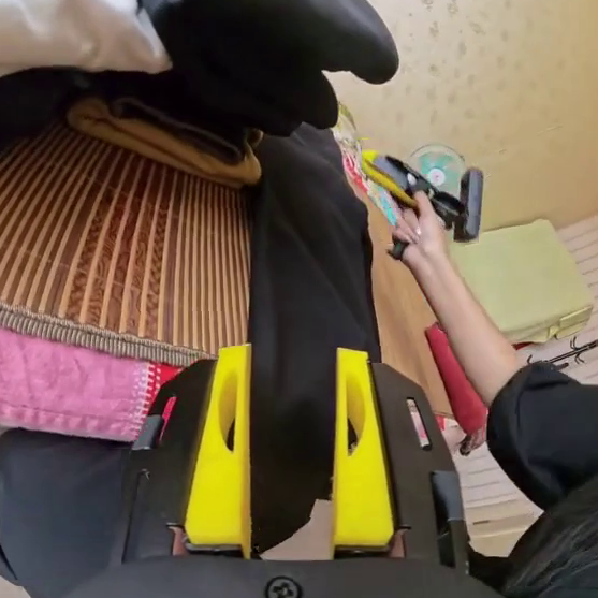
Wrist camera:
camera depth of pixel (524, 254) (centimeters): 222
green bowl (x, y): no green bowl visible
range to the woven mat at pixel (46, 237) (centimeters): 17
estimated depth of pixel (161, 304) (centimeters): 22
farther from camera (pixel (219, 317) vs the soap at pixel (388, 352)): no soap in view
